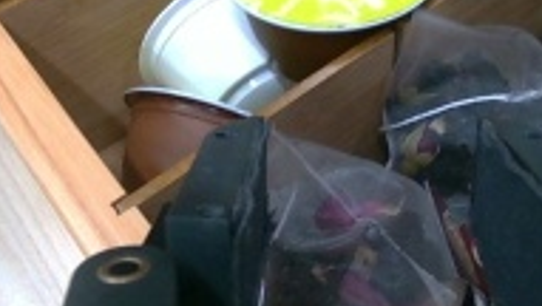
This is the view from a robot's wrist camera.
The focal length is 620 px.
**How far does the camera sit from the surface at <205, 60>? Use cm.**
16.9

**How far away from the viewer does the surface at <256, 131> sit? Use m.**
0.094

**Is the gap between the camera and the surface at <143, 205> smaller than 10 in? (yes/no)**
yes

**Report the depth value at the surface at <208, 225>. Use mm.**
71

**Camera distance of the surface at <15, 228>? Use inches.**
8.1

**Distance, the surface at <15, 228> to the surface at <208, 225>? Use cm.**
15.5

